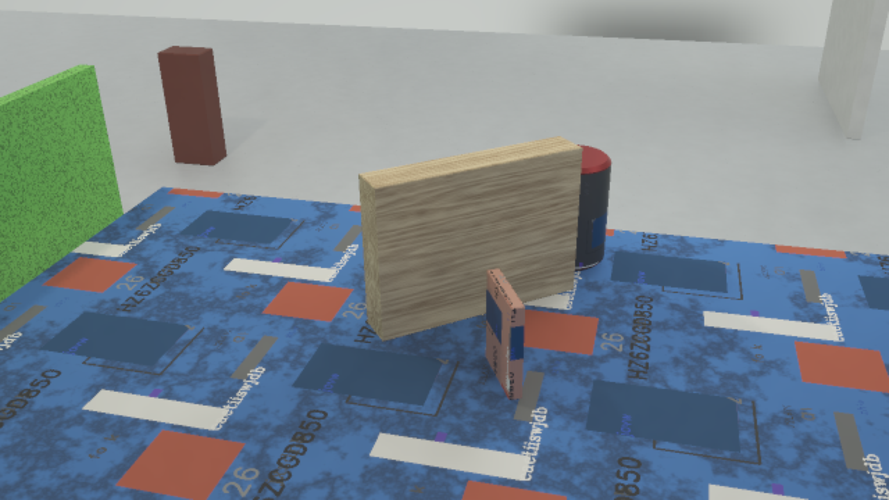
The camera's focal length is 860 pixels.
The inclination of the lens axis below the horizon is 27 deg.
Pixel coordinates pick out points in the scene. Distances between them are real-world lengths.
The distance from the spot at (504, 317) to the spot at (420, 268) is 110 millimeters.
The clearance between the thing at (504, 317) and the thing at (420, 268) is 62 millimeters.
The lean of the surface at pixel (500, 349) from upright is 0 deg.
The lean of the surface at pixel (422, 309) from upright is 0 deg.
